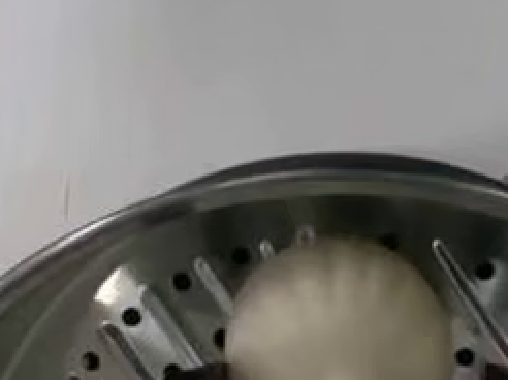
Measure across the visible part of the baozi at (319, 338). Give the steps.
True size ≈ 7.3 cm
Edges: (226, 338), (453, 338)
Size in the image = 453 - 226 = 227 px
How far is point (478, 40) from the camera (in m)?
0.372
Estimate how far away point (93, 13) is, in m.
0.373
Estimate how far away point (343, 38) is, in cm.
37.4
